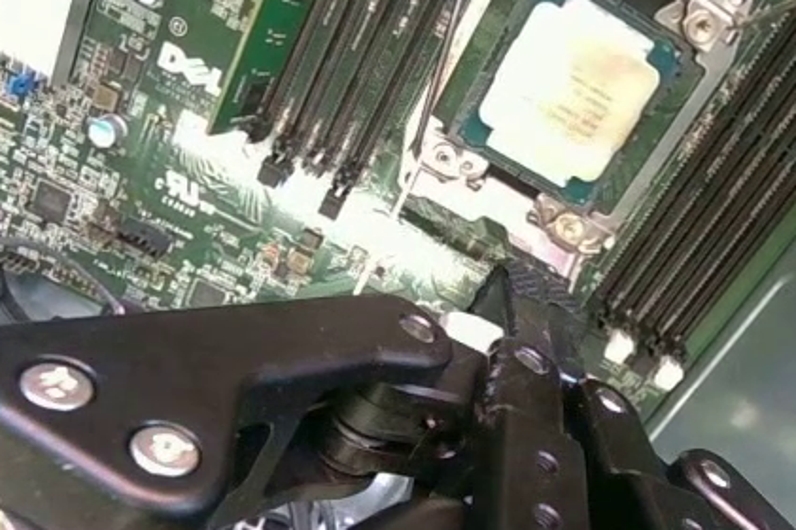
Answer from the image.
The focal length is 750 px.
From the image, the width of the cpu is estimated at 44 millimeters.
